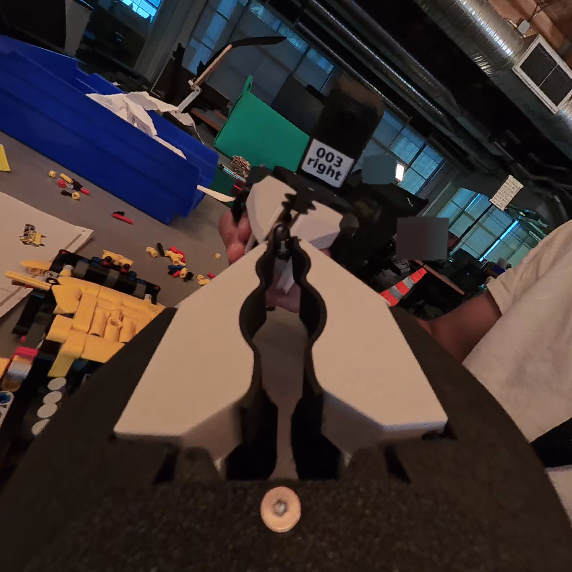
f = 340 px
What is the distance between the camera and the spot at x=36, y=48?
466 mm
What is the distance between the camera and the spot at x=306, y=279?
107 mm
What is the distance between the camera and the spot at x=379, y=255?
3878 mm
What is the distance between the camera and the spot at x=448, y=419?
67 mm
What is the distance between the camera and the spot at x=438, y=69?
4678 mm
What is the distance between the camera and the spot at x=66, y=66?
541 mm
